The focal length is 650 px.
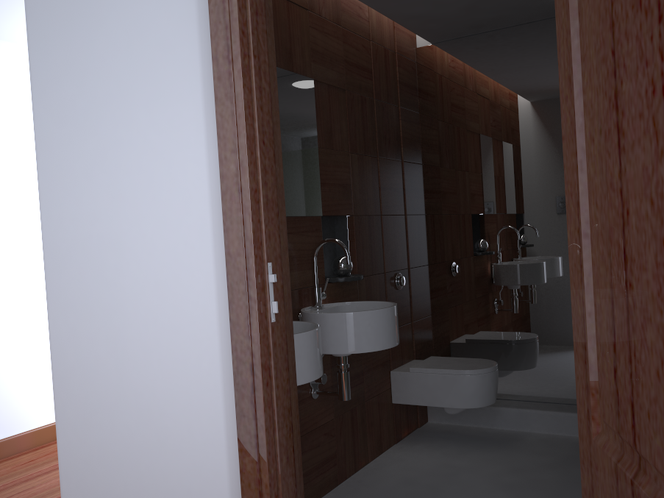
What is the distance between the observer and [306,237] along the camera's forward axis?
2.92 metres

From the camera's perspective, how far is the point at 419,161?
160 inches

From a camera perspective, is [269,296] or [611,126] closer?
[611,126]

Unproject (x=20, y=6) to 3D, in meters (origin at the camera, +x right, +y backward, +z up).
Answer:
(-1.62, -3.40, 1.27)

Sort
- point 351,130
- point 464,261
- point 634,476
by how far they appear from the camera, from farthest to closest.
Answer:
1. point 464,261
2. point 351,130
3. point 634,476

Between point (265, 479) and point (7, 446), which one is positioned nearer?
point (265, 479)

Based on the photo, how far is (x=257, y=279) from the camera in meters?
1.47

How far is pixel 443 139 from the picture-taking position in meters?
4.02

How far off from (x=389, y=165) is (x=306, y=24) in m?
0.99

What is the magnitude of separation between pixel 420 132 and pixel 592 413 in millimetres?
3223

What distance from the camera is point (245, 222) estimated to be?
147cm

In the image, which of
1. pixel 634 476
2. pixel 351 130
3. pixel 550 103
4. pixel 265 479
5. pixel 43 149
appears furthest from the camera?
pixel 550 103

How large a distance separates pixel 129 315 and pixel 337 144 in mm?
1709

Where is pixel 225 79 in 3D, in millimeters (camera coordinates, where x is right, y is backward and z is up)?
(-241, -1475, 382)

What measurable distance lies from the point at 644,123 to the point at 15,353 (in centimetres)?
395

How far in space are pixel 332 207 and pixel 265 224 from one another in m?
1.66

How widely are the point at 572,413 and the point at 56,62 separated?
3059 millimetres

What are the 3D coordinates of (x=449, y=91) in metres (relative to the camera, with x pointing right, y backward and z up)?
(0.72, -3.99, 0.96)

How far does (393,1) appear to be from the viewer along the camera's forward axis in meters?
3.25

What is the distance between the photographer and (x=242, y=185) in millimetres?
1470

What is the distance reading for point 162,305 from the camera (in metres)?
1.68

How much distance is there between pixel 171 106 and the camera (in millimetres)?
1632
